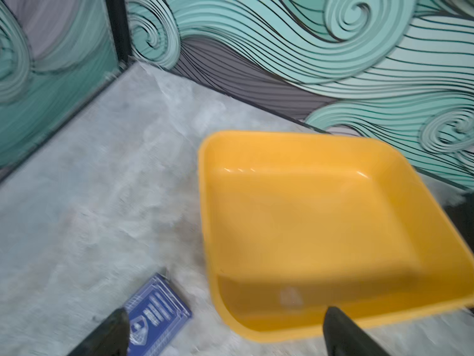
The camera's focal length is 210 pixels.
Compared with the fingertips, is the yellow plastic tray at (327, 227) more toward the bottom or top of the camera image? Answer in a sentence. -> The yellow plastic tray at (327, 227) is closer to the top edge than the fingertips.
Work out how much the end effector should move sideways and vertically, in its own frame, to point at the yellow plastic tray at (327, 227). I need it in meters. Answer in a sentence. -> The sideways and vertical offset from the gripper's axis to the yellow plastic tray at (327, 227) is 0.164 m to the right and 0.111 m down.
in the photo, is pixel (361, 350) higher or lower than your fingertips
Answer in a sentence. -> In the photo, pixel (361, 350) appears lower than the fingertips.
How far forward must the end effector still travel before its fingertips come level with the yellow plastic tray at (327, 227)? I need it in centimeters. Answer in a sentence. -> Along where the gripper points, the separation between its tips and the yellow plastic tray at (327, 227) is 21.9 cm.
